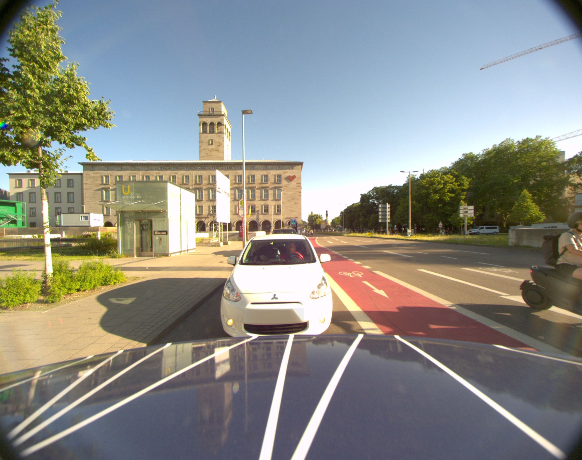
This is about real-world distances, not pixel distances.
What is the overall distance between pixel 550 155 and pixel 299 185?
61615 millimetres

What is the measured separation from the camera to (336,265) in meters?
9.12

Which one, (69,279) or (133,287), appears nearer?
(69,279)

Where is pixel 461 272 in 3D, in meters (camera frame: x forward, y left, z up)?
(7.28, -6.05, -1.41)

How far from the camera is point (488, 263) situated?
8639mm

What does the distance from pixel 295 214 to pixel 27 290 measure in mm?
52670

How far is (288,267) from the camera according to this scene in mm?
4428

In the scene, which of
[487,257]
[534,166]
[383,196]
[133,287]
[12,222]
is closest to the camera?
[133,287]

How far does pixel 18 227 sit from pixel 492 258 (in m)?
73.9

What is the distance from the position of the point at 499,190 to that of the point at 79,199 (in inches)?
4426

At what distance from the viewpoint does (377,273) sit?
746cm

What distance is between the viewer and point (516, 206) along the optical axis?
27.5 m

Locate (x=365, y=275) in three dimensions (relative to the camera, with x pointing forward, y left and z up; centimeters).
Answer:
(728, -261, -152)

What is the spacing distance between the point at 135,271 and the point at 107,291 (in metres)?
2.66

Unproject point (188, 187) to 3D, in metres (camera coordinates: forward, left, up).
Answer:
(55.21, 28.12, 12.14)

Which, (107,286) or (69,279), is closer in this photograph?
(69,279)

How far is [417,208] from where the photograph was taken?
5222cm

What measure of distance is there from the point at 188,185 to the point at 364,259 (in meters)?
56.8

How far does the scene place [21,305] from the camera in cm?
397

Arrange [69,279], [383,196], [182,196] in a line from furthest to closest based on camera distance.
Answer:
[383,196], [182,196], [69,279]

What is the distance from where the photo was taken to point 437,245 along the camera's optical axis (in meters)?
16.3

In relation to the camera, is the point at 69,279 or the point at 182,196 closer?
the point at 69,279

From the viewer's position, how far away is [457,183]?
49677mm
